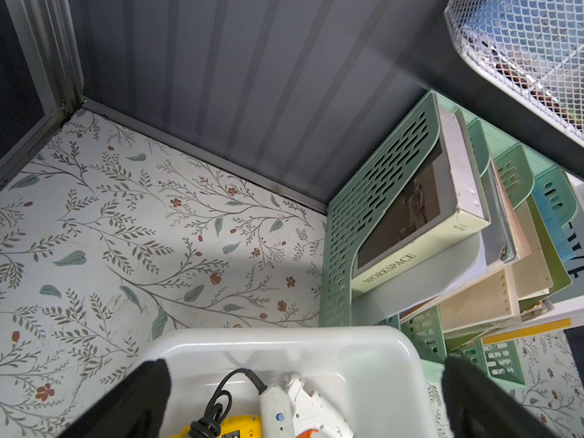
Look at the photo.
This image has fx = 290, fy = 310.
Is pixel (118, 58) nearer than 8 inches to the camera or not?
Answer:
nope
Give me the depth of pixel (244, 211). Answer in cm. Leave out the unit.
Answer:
49.2
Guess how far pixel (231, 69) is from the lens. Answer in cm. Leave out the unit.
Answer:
41.1
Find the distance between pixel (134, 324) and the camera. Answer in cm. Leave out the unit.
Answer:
36.2
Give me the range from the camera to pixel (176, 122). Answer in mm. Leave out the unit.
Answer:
507
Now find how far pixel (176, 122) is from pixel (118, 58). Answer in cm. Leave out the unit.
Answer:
11.5
